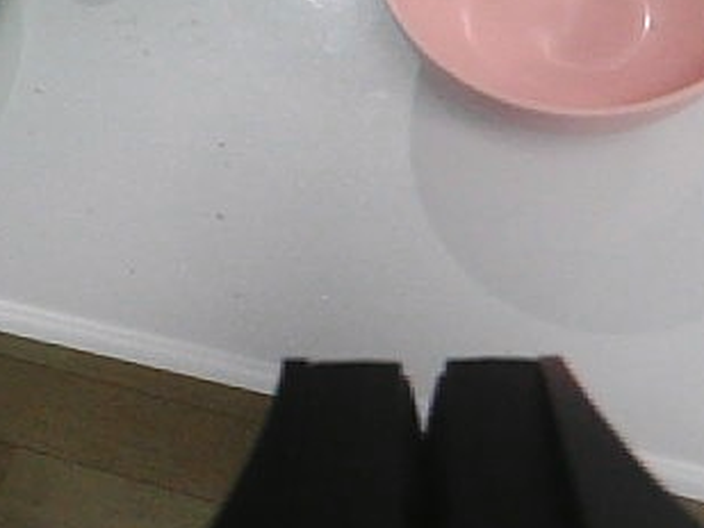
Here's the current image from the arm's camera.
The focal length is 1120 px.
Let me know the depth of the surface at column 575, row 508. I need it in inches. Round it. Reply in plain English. The camera is separated from the surface at column 575, row 508 by 3in.
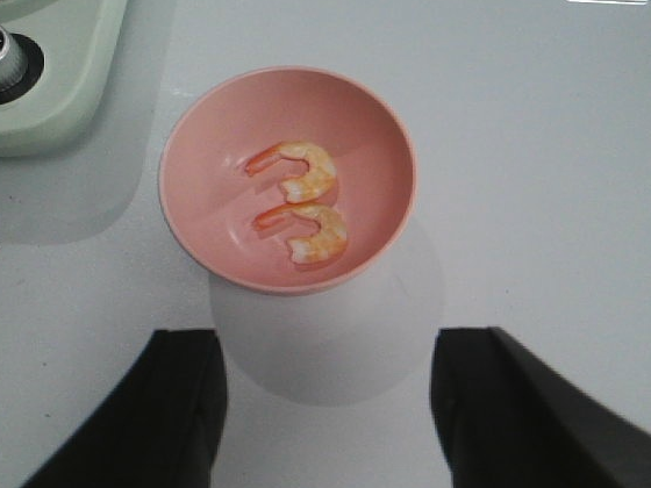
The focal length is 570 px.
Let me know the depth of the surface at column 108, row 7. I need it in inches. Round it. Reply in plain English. The camera is separated from the surface at column 108, row 7 by 13in.
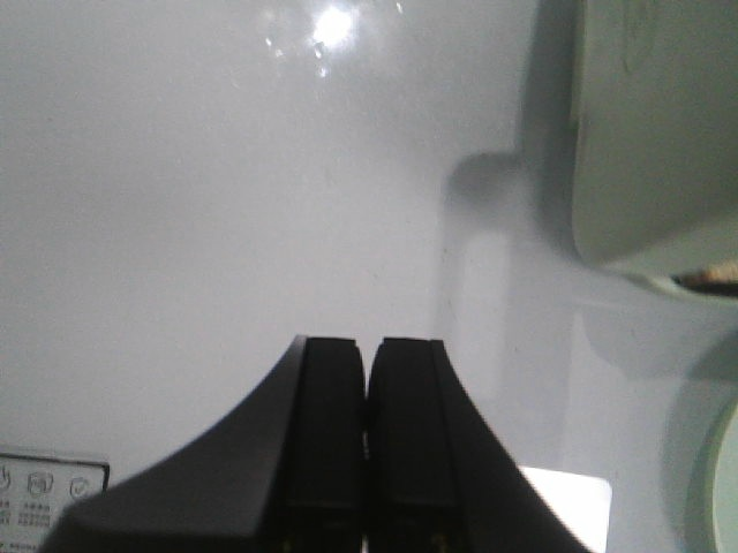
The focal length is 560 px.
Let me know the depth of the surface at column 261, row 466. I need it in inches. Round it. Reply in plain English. The camera is separated from the surface at column 261, row 466 by 3in.
